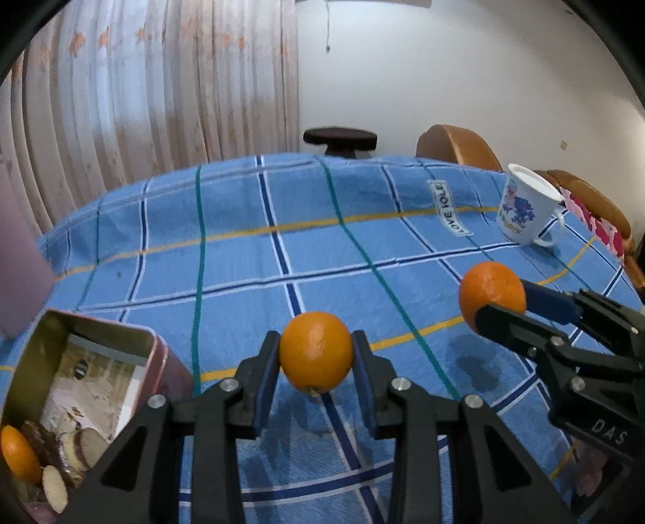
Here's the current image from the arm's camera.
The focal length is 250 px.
Estimate the real-world distance between the dark stool at (x=341, y=139) and point (x=378, y=457). (in cm) Leave out the unit.
193.9
Distance of the dark stool at (x=341, y=139) from the lens (cm)? Leave out the unit.
166.6
i need the depth for the blue checked tablecloth at (x=250, y=258)
(in cm) Leave out the unit.
22.7
Please estimate how far point (x=307, y=139) lies from the blue checked tablecloth at (x=250, y=258). (in cm) Leave out the unit.
182.3
What is the Euclidean distance between point (x=150, y=119) and point (x=185, y=307) (cm)? Leave out the unit.
109.9
Measure how far point (x=380, y=376) and point (x=136, y=356) are from each other. (in cm) Leave out the unit.
16.5
What's the depth to point (x=185, y=307) (cm)? Leave out the unit.
18.0
